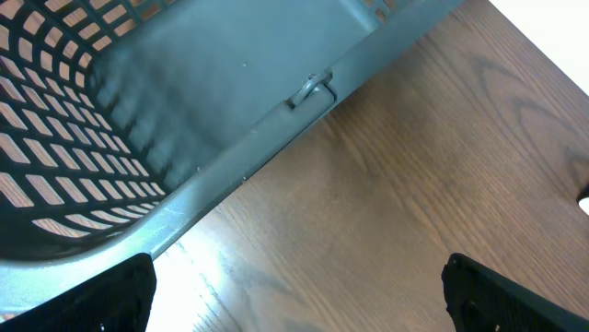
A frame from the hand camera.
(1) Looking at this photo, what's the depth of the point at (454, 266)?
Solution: About 8.8 cm.
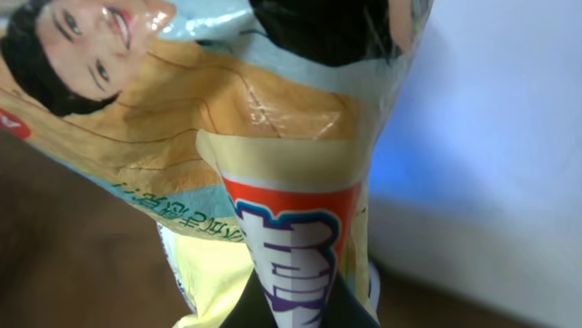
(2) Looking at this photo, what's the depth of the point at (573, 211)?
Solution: About 19.9 cm.
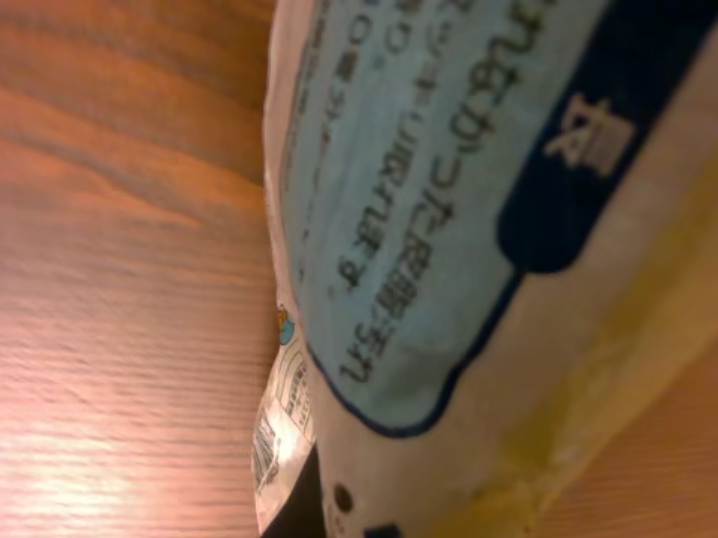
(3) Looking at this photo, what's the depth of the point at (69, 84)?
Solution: About 15.6 cm.
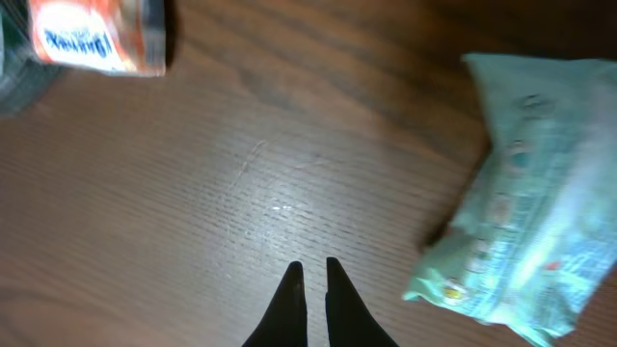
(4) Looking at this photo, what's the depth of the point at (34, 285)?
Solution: About 22.7 cm.
